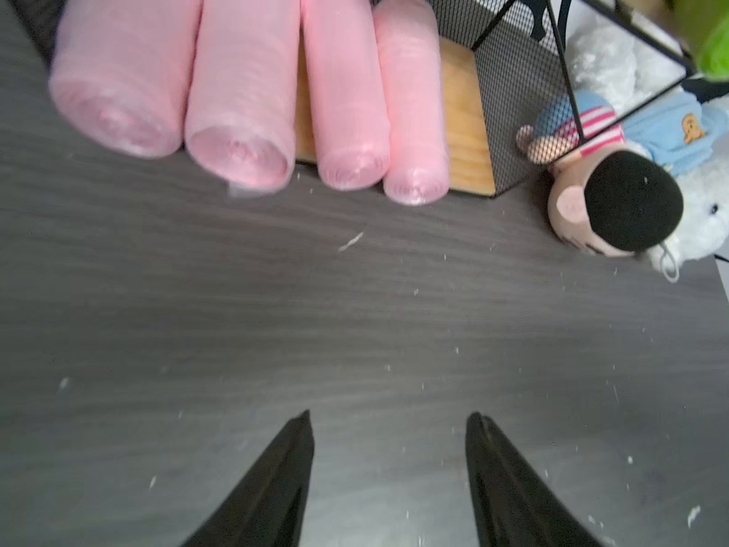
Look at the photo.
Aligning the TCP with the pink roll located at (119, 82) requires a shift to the left.
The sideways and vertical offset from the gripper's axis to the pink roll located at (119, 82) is 4 in left and 4 in up.
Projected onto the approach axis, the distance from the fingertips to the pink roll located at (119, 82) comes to 3 in.
